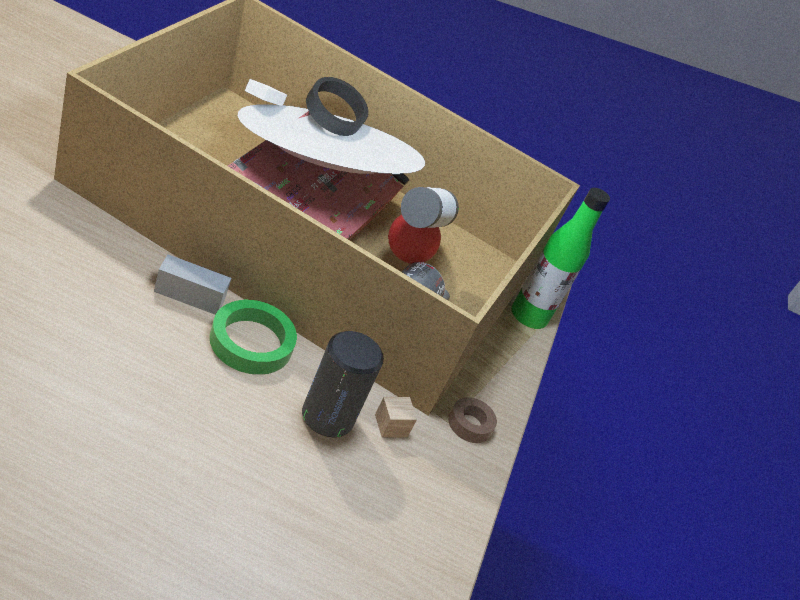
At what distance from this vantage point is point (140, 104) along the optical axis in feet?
4.631

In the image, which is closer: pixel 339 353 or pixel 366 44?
pixel 339 353

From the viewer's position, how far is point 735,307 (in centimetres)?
333.8

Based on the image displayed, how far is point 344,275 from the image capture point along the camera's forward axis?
3.890 ft

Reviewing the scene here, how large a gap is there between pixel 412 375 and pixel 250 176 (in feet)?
1.147

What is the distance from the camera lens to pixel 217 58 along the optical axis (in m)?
1.548

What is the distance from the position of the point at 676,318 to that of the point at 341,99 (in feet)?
6.404

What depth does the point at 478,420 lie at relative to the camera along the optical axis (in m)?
1.263

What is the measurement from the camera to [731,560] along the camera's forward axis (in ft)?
8.151

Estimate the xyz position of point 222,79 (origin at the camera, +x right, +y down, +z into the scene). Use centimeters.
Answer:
(-29.1, -36.1, 160.6)

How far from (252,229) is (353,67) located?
1.326ft

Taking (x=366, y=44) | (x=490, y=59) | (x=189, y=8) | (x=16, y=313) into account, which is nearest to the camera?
(x=16, y=313)

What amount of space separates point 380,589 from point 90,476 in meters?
0.326

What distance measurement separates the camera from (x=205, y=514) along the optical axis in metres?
1.032

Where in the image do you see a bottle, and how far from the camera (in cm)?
[559,264], 135.7 cm

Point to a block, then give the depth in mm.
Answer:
(395,417), 1172 mm

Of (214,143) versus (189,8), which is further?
(189,8)

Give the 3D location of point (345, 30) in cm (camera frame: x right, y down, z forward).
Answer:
(-21.4, -106.0, 385.2)

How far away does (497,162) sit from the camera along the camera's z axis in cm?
146.8
